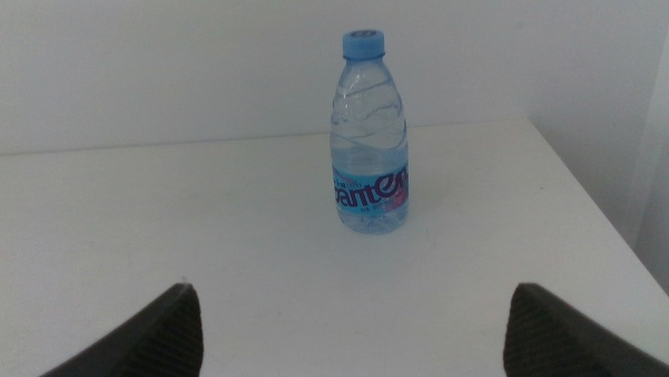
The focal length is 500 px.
The depth of the bottle at pixel <369, 137> is 15.5 inches.
Of pixel <65, 322> and pixel <164, 20>, the camera is farther from pixel <164, 20>.
The 3D distance between the bottle at pixel <369, 137> and pixel <233, 97> comes to 11.4 inches.
Measured from the camera, pixel <321, 261> is 16.3 inches away.
Measured from the camera, pixel <233, 97> sits behind pixel <230, 290> by 9.3 inches.
